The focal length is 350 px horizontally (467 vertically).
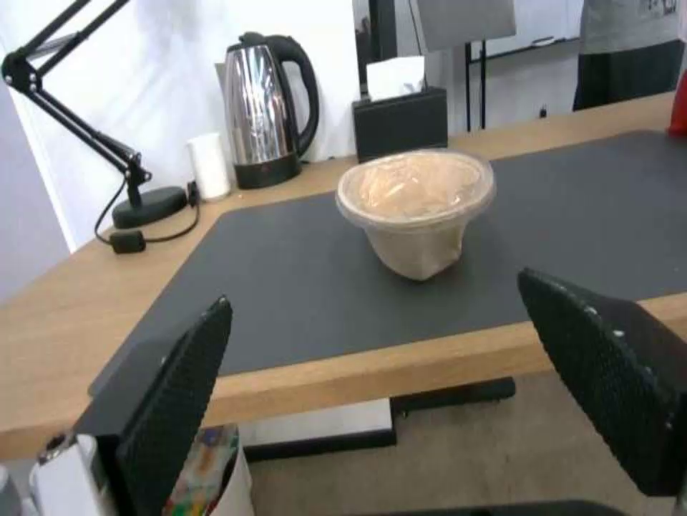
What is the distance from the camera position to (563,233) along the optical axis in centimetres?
36.4

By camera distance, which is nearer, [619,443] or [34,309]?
[619,443]

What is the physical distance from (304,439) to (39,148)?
103.5cm

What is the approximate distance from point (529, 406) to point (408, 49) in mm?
2047

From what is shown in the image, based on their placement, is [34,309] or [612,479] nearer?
[34,309]

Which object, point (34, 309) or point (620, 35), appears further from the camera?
point (620, 35)

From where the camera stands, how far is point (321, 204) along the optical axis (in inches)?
22.94

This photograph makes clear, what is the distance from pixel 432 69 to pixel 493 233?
2.614 m

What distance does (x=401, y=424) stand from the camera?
1.315 meters

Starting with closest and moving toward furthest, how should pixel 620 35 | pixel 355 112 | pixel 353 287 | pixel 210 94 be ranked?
pixel 353 287 → pixel 355 112 → pixel 210 94 → pixel 620 35

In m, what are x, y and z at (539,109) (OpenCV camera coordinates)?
(1.486, -0.895, 2.594)

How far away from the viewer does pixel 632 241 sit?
1.082ft

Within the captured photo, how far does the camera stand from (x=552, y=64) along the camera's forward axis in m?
2.480

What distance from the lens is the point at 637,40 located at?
997 mm

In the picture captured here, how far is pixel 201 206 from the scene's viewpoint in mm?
710

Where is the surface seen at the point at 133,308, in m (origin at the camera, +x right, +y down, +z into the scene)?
(-0.245, 0.036, 0.406)

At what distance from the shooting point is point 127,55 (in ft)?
2.680

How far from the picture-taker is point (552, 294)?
0.335 ft

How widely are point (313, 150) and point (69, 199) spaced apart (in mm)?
675

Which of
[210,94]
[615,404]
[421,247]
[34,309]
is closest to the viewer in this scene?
[615,404]

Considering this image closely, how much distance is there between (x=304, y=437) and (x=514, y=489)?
706mm

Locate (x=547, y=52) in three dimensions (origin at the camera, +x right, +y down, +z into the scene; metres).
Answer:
(1.464, -1.156, 2.459)

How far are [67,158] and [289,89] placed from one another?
0.624 meters
